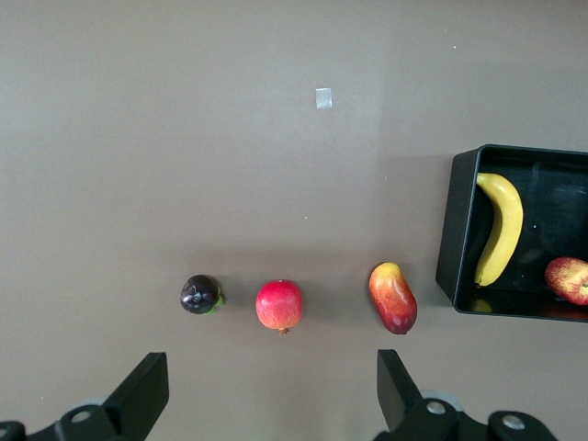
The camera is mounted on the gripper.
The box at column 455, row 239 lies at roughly 0.528 m from the camera.
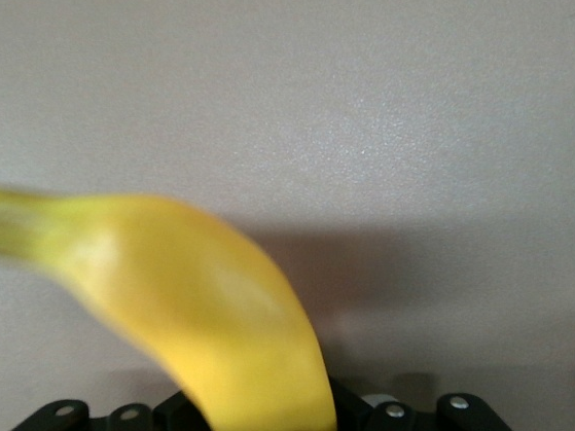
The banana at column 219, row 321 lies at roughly 0.101 m from the camera.
